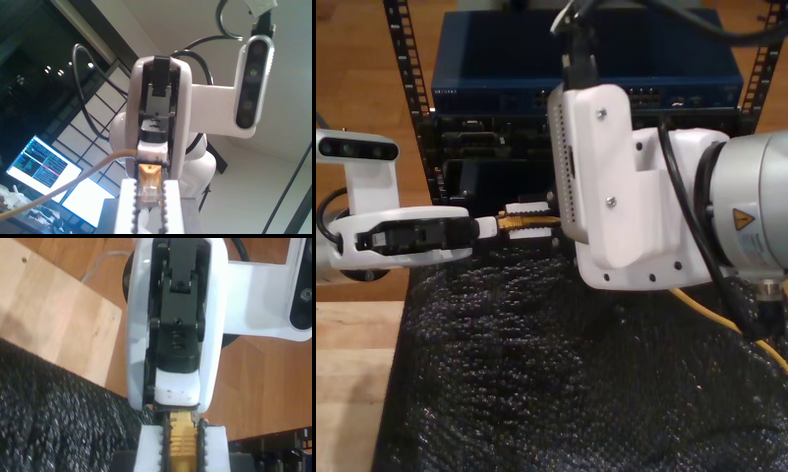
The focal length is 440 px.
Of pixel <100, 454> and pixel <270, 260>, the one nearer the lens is pixel <100, 454>.
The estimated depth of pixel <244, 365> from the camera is 231.1cm.
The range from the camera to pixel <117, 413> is 59.0cm.
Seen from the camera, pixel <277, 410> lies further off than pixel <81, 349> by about 172.0cm.
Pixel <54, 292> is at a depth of 68.6cm.
